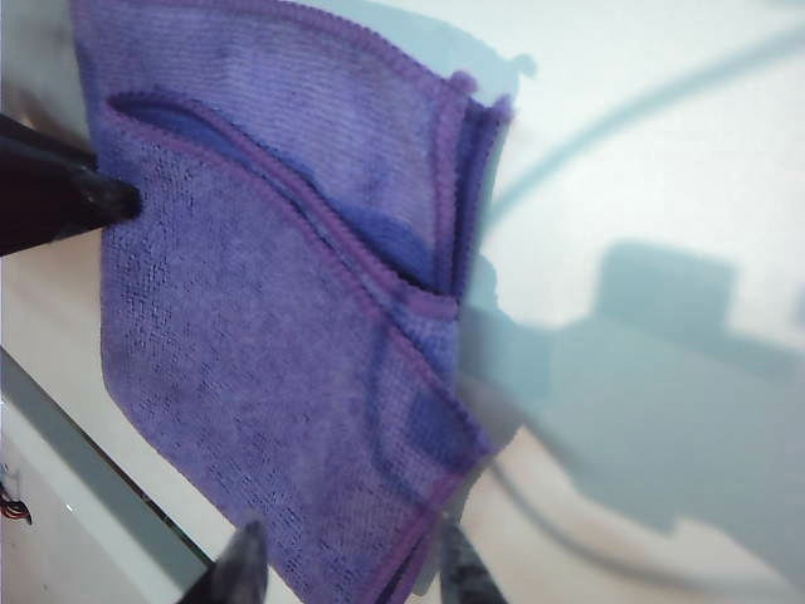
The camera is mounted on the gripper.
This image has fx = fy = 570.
How far ahead of the fingertips, in the direction they point, is the cloth at <278, 327>?
3.0 inches

From the wrist camera, does the cloth at <278, 327> show up left or right of the gripper?
left

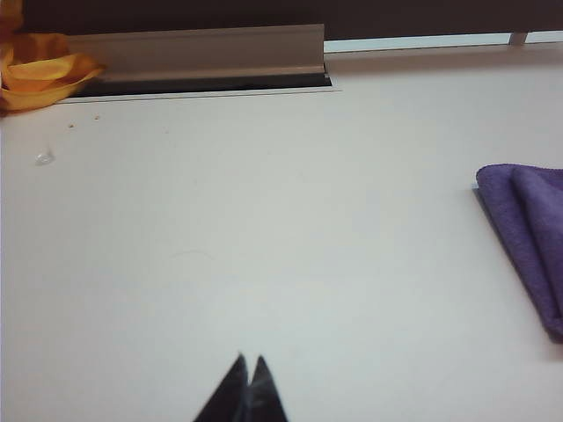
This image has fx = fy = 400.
How far ahead of the fingertips, in the direction they point, is the cloth at <528, 238>?
6.5 inches

From the wrist camera, does the cloth at <528, 238> show up left or right of the gripper?
right

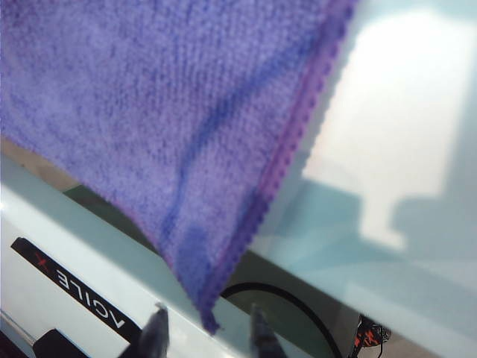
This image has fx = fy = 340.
How far ahead of the fingertips, in the direction they point, is the cloth at <148, 112>?
1.1 inches

From the wrist camera, does the cloth at <148, 112> show up left or right of the gripper?
left

